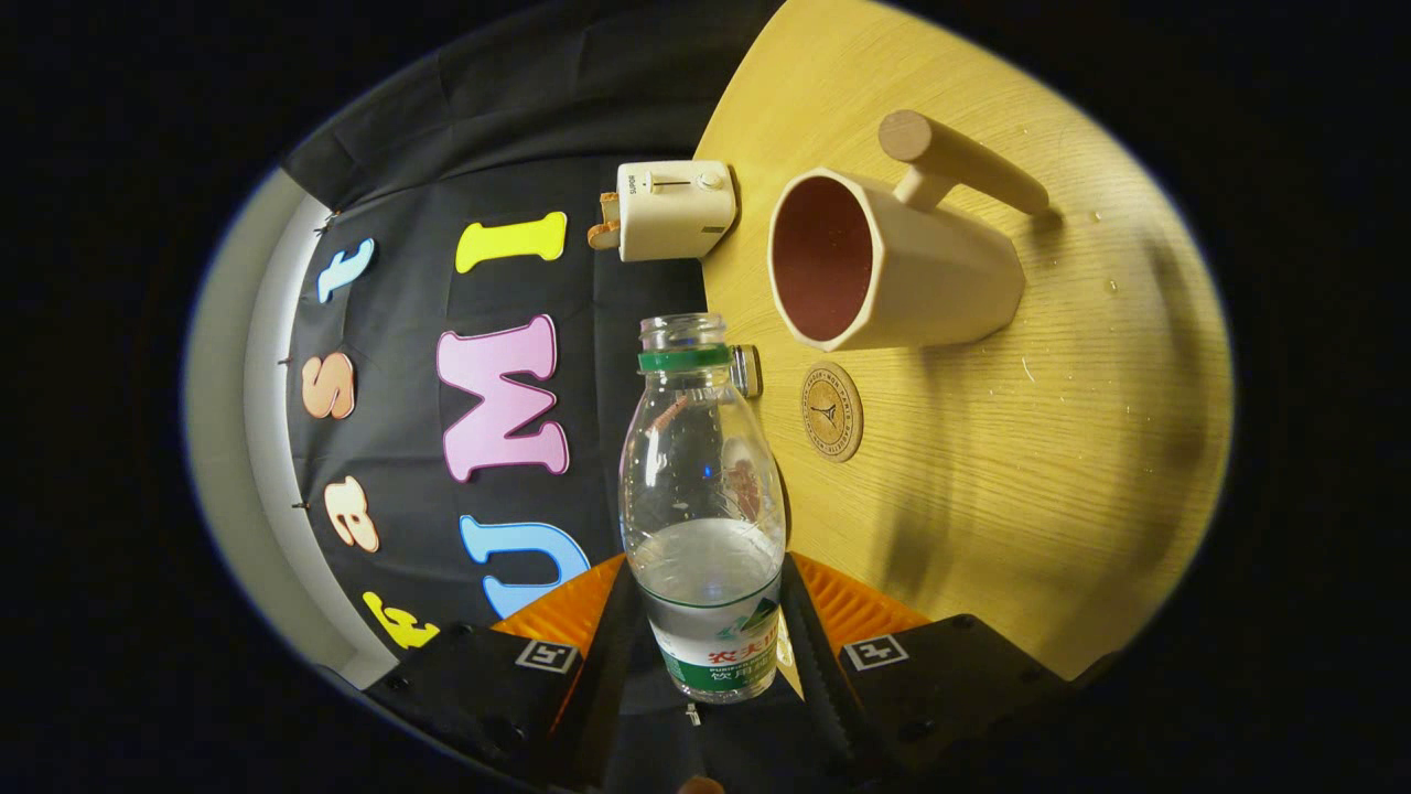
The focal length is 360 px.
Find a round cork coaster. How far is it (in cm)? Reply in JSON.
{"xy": [830, 400], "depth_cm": 29.1}
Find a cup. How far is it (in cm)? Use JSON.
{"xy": [894, 274], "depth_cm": 9.1}
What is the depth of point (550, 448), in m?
0.645
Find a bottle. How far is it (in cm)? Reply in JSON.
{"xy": [702, 505], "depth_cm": 10.5}
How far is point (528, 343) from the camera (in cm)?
64.9
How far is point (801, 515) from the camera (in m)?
0.362
